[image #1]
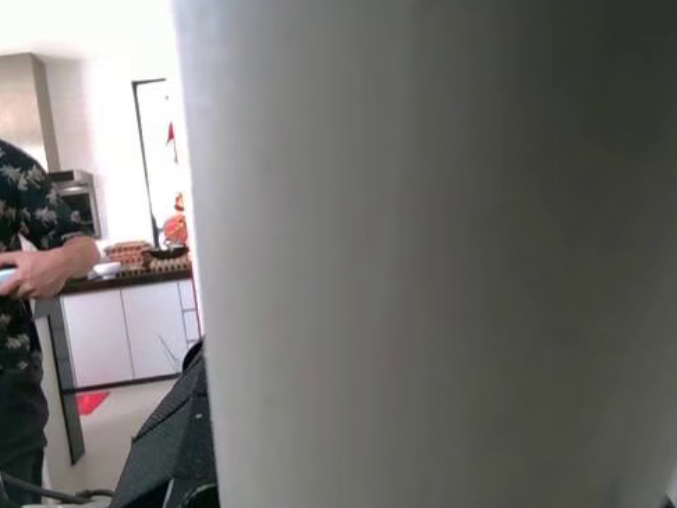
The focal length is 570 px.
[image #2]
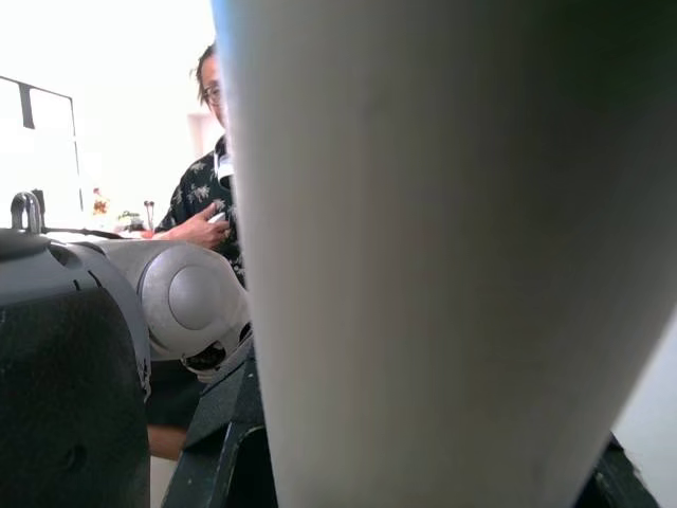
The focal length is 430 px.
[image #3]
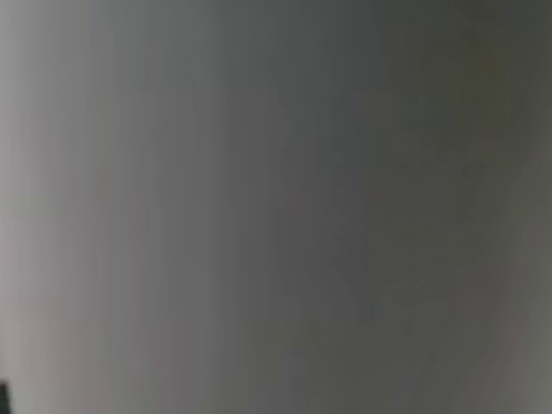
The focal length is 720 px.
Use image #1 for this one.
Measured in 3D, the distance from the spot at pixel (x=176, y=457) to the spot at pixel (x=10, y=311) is 128.1cm.
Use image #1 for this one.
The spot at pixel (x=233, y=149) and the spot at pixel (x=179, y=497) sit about 4.1cm from each other.
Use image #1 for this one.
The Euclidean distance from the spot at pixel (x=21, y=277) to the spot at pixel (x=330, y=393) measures 122.8cm.
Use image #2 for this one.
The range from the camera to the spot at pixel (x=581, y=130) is 4.3cm.
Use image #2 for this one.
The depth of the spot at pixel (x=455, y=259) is 4.7cm.
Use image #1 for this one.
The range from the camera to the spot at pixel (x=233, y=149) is 4.8cm.
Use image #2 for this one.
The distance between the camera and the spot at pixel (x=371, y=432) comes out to 5.8cm.
